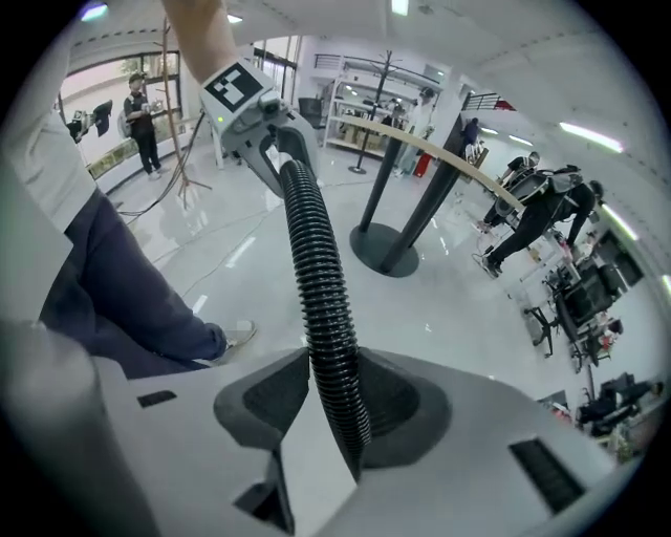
Question: Depth reading at the hose near 326,316? Report lengths in m. Tell me briefly.
Answer: Maybe 0.113 m.

Question: Depth reading at the spot at pixel 359,216? Report lengths in m. Tell me briefly.
Answer: Maybe 1.367 m.

Question: Depth reading at the spot at pixel 197,262? Report lengths in m. Tell me briefly.
Answer: Maybe 0.801 m.

Question: Depth reading at the spot at pixel 476,321? Report lengths in m. Tell me briefly.
Answer: Maybe 0.919 m.

Question: Depth reading at the spot at pixel 225,218? Report lengths in m. Tell me briefly.
Answer: Maybe 1.068 m.

Question: Depth reading at the spot at pixel 268,314? Report lengths in m. Tell me briefly.
Answer: Maybe 0.726 m.

Question: Is the spot at pixel 258,148 more remote from the camera than the spot at pixel 275,346? (Y/N)
Answer: N

Question: distance from the hose near 326,316 to the spot at pixel 197,262? Report lengths in m. Tell me briefly.
Answer: That's roughly 1.085 m.

